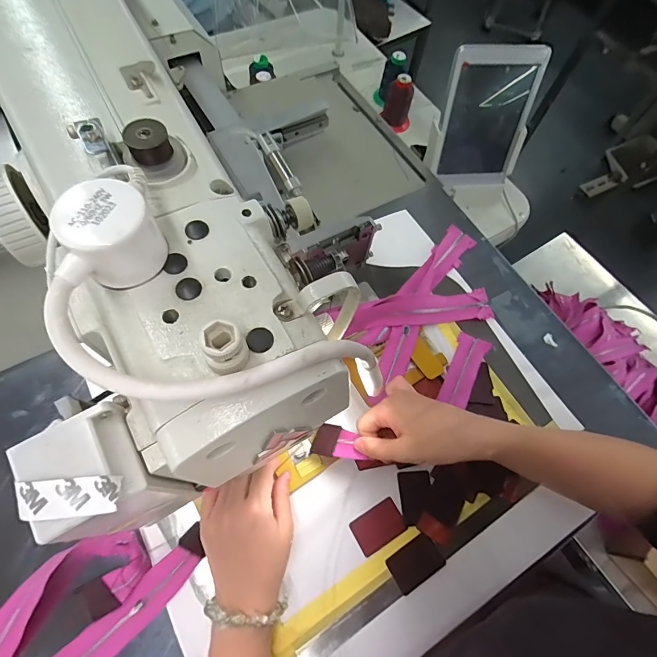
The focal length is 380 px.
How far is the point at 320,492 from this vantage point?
1.278 feet

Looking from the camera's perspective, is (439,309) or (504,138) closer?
(439,309)

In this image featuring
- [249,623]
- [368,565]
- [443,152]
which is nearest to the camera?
[249,623]

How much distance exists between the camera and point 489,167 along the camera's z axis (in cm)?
70.3

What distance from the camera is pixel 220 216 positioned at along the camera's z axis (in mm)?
212

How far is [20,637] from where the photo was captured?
1.062ft

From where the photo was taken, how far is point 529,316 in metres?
0.509

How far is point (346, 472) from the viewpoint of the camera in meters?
0.401

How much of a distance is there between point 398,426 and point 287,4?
907mm

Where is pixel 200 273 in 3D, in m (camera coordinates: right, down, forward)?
(-0.065, -0.028, 0.195)

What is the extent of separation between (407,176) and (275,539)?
53.4 cm

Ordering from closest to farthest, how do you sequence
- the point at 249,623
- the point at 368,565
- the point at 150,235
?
the point at 150,235, the point at 249,623, the point at 368,565

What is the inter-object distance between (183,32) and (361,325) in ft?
1.641

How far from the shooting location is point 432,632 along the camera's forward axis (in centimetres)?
36.3

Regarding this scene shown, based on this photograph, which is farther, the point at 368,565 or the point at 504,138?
the point at 504,138

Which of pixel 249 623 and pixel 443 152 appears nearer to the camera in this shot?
pixel 249 623

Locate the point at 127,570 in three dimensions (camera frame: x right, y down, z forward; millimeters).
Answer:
(-176, 212, 336)

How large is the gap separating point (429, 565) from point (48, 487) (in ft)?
1.141

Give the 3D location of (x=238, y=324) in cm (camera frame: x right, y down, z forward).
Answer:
(-4.3, -0.2, 18.4)

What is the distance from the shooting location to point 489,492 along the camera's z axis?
40.7 centimetres

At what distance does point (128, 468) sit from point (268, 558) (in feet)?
0.648

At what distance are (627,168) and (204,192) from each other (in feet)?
8.346

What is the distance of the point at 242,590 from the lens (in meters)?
0.307
